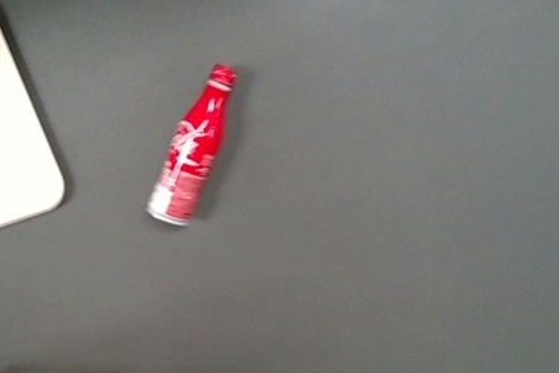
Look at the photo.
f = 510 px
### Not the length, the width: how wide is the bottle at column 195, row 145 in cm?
5.0 cm

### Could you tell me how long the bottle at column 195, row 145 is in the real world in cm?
18.7 cm

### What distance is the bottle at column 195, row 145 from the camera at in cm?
57.1 cm

